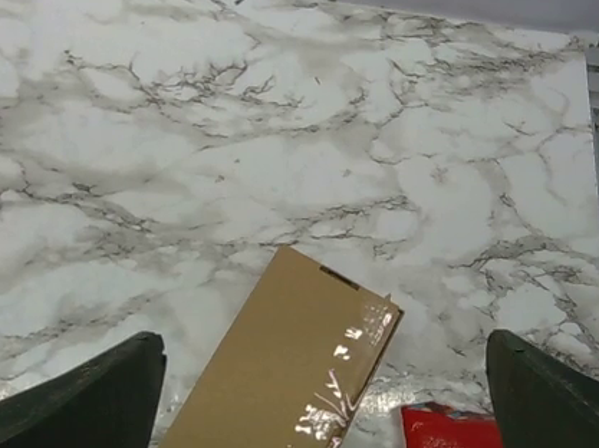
range to the box located at <273, 404> from gripper tips:
22.4 cm.
